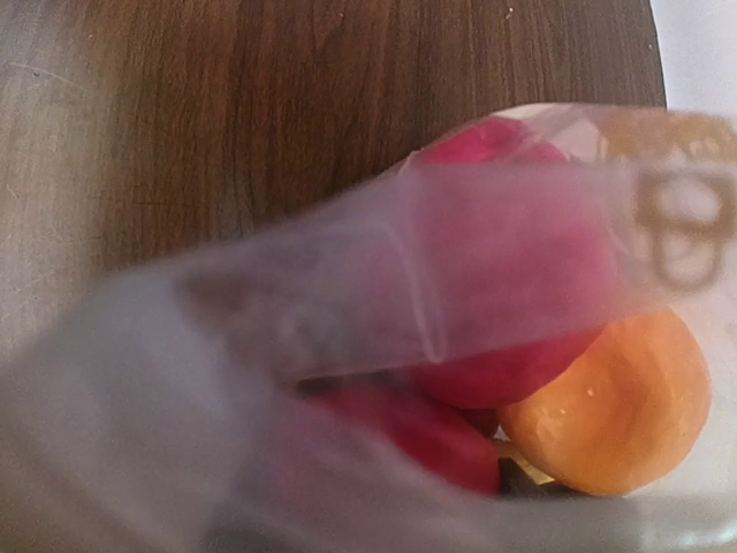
**Depth estimate for pixel [256, 61], please.**
I'd estimate 6.5 inches.

**pixel [308, 202] vs pixel [131, 319], which is further away**
My answer is pixel [308, 202].

**Could you tell me how far apart pixel [287, 136] and pixel [256, 61] really are?**
They're about 1.6 inches apart.

**How far into the scene is pixel [122, 461], counting from the camera?**
Roughly 5.7 inches from the viewpoint.

**how far is pixel [247, 110] from pixel [308, 202] in real life**
About 2.1 inches apart.

**Roughly how far is pixel [131, 319] from pixel [158, 197] in the actual scene?**
Best guess: 2.2 inches.

**From the camera, how far is pixel [247, 110]?**
6.5 inches from the camera.

**Compute the depth of pixel [158, 197] in camera coordinates.**
I'd estimate 6.1 inches.

